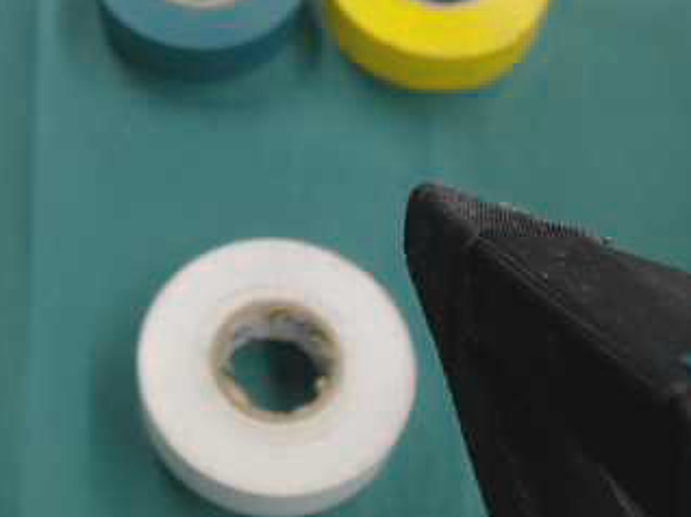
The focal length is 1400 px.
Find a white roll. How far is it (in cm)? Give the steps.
Pixel: (259, 461)
Edge pixels: (275, 240), (275, 515)
Span in the image = 515 - 240 = 275 px
True span ~ 8.0 cm
Depth = focal length * true span / span in the image = 1400 * 8.0 / 275 = 40.7 cm
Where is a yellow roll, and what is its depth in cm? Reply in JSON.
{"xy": [429, 46], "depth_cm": 44.9}
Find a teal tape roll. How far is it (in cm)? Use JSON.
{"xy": [177, 31], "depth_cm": 45.0}
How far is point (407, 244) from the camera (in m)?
0.166
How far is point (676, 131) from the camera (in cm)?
45.6
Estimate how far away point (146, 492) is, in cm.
38.9
